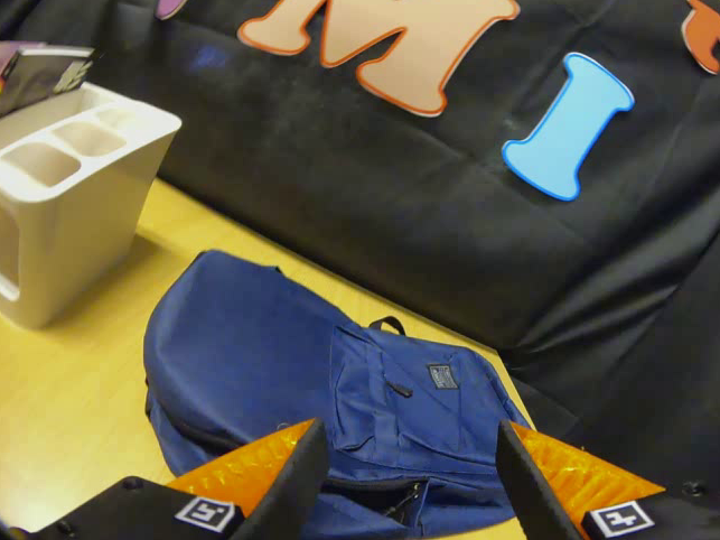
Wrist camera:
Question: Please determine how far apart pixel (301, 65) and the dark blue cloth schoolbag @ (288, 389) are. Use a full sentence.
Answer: A string stretched from pixel (301, 65) to the dark blue cloth schoolbag @ (288, 389) would measure 522 millimeters.

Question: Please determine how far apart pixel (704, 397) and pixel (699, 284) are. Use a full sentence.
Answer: A string stretched from pixel (704, 397) to pixel (699, 284) would measure 312 millimeters.

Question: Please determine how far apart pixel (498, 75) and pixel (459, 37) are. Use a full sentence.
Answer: A string stretched from pixel (498, 75) to pixel (459, 37) would measure 99 millimeters.

